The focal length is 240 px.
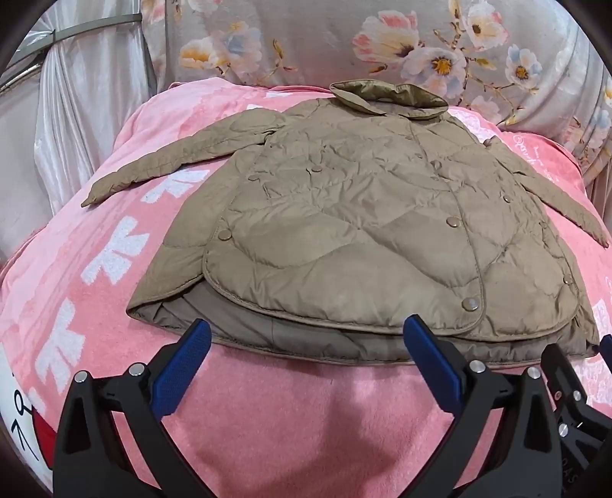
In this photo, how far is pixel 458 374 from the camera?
0.198ft

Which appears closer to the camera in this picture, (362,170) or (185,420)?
(185,420)

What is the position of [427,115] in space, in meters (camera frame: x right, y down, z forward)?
(0.259, -0.284, 0.393)

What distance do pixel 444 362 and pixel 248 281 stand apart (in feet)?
0.425

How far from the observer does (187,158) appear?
1.128 ft

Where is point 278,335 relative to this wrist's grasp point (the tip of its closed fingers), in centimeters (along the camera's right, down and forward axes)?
(-1.7, 1.9, 1.1)

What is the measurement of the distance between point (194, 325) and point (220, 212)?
15.7cm

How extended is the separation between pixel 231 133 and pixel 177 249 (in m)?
0.271

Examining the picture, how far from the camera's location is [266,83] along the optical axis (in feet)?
2.153

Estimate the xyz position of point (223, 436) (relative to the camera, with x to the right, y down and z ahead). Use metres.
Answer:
(-0.055, 0.126, 0.115)

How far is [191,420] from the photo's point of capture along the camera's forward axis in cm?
12.1

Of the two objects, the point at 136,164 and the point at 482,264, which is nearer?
the point at 482,264

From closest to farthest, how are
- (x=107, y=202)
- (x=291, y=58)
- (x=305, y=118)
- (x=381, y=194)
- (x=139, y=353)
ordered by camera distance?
(x=139, y=353), (x=381, y=194), (x=107, y=202), (x=305, y=118), (x=291, y=58)

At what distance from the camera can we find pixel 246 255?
0.185 m

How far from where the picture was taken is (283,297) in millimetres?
147

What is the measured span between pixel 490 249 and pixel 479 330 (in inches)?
3.46

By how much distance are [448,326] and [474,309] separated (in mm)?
28

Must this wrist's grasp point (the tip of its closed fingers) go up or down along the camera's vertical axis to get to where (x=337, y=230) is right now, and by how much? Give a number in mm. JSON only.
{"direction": "up", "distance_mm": 51}

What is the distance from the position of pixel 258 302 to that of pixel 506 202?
0.309 metres

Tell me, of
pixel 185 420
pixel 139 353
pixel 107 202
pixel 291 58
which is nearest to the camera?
pixel 185 420

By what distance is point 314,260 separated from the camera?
6.68 inches

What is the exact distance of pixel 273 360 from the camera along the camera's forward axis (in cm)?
15.5

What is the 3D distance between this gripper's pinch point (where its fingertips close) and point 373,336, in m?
0.045

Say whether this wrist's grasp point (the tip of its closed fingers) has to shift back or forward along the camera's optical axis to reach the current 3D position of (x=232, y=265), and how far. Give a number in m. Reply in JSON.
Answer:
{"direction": "forward", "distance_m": 0.044}

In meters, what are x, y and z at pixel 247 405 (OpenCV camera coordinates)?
(-0.040, 0.107, 0.132)

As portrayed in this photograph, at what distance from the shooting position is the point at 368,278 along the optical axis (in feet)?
0.495

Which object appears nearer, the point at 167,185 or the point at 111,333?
the point at 111,333
